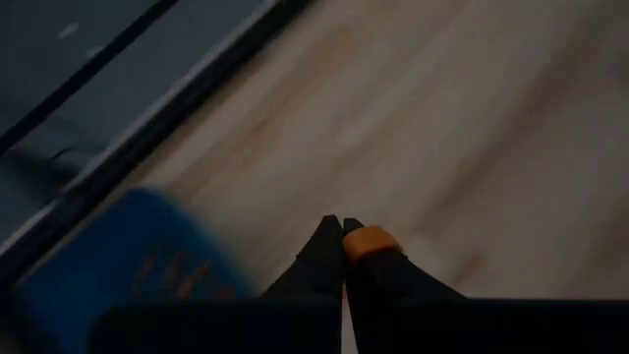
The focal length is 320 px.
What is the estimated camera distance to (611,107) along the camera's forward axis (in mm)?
317

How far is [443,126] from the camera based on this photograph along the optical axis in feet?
1.05

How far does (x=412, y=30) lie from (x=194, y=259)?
0.33 m

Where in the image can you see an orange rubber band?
[366, 239]

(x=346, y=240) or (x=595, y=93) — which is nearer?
(x=346, y=240)

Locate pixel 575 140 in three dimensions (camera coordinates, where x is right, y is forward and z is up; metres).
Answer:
(0.256, 0.311, 0.040)

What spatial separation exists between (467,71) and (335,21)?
153 mm

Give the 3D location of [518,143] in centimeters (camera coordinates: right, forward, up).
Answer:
(20.0, 31.4, 3.7)

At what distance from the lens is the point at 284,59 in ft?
1.14

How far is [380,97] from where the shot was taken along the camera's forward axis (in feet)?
1.09

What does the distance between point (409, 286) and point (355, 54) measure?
1.064ft

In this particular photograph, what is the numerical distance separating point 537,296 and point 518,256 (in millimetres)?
37

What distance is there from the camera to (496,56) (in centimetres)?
33.6

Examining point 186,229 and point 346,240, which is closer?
point 346,240

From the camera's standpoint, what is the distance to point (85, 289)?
0.940ft

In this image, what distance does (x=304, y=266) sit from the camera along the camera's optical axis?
7.1 centimetres

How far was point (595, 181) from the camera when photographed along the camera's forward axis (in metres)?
0.30

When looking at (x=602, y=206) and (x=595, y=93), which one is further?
(x=595, y=93)
